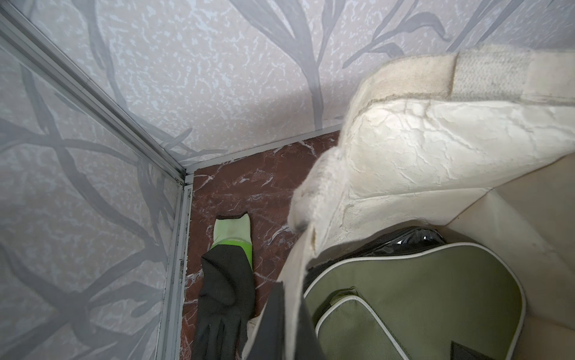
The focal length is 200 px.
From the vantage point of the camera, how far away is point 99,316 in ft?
1.00

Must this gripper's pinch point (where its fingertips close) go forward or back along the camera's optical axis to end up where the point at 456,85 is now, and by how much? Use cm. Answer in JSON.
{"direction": "forward", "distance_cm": 3.6}

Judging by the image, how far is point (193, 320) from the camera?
0.35 metres

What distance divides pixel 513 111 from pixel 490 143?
2.4 centimetres

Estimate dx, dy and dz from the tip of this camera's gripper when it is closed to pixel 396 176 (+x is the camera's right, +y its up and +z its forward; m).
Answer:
(0.099, 0.052, 0.086)

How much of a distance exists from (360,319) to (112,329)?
0.38m

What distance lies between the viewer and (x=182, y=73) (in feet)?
1.17

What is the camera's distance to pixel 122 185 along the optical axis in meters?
0.39

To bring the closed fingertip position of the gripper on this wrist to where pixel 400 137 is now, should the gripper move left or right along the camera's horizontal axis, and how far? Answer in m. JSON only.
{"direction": "right", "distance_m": 0.088}

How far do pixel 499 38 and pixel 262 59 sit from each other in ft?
1.59

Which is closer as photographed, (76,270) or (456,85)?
(456,85)

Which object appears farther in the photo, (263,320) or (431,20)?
(431,20)

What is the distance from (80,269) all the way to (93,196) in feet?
0.35

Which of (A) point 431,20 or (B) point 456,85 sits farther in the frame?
(A) point 431,20

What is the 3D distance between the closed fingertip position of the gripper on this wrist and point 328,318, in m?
0.19

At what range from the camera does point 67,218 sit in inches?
11.47

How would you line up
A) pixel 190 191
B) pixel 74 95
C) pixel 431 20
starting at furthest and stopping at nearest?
pixel 190 191
pixel 431 20
pixel 74 95

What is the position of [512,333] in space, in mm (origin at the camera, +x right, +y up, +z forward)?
(247, -158, 219)

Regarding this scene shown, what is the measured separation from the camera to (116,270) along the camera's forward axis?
344 mm

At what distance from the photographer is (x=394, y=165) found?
0.17 m

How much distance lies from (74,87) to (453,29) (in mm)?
667

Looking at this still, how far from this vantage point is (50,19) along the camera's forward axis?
271mm

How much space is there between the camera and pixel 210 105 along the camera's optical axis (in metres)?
0.42

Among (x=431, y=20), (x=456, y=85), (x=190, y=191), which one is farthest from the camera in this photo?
(x=190, y=191)

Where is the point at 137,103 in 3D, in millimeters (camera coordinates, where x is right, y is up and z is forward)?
(-284, 135, 383)

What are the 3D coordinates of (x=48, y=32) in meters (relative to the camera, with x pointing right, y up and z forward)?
(-0.333, 0.191, 0.281)
